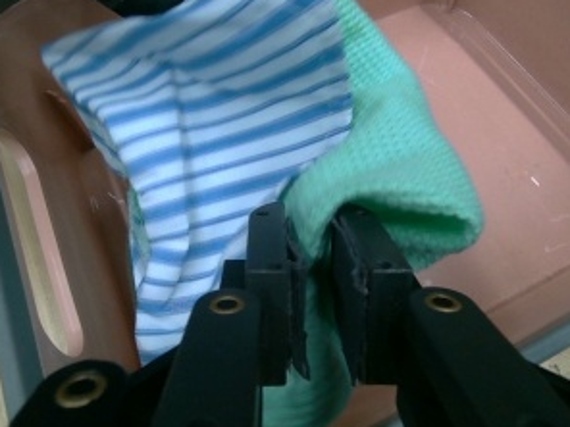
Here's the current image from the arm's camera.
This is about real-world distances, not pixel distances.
distance between the spot at pixel (459, 16) and the spot at pixel (56, 93): 23.5 cm
depth to the green cloth at (403, 158): 9.7 cm
the striped cloth at (222, 100) depth: 12.5 cm
